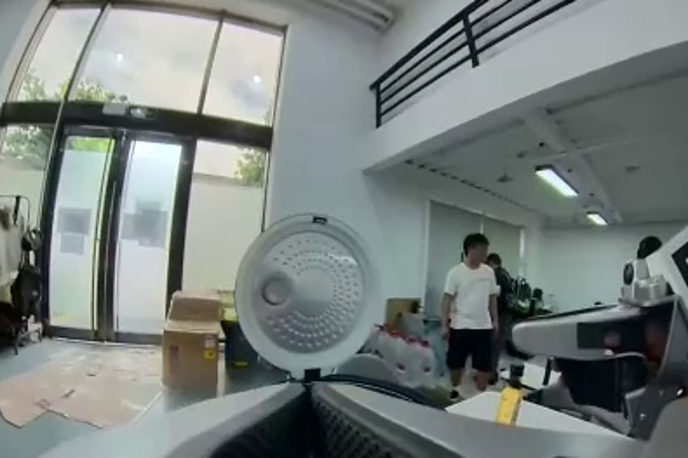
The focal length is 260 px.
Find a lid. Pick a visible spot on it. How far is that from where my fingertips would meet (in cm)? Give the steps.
Where the fingertips would meet: at (326, 376), depth: about 11.0 cm
Lid: at (305, 293), depth: about 47.0 cm
Ahead = object depth - fingertip depth = 47.0 - 11.0 = 36.0 cm
Right of the fingertips: about -1.3 cm
Down from the fingertips: about 1.6 cm
Total distance = sqrt(ahead^2 + right^2 + down^2) = sqrt(36.0^2 + (-1.3)^2 + 1.6^2) = 36.1 cm
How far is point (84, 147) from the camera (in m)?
2.877
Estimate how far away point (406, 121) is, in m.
3.009
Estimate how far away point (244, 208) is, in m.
3.682
